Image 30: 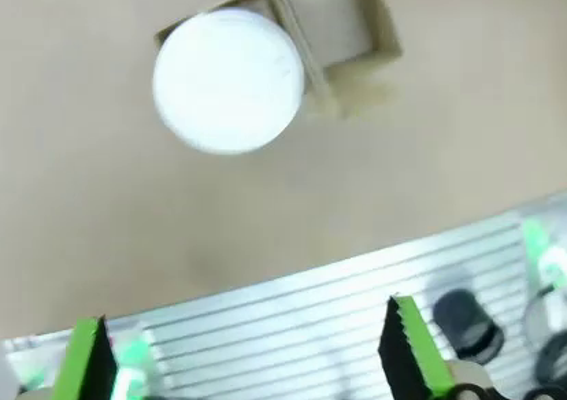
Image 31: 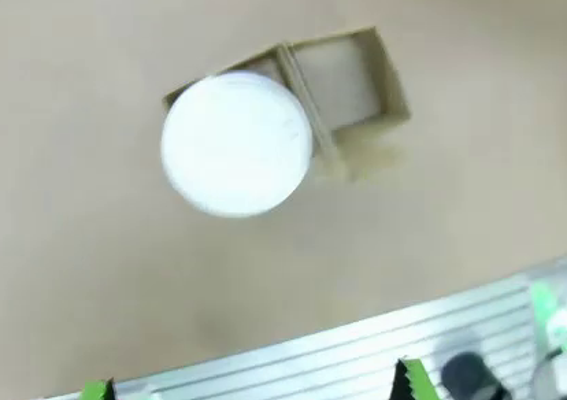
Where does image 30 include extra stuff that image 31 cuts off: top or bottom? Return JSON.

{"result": "bottom"}

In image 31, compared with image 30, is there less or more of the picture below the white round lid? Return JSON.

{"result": "less"}

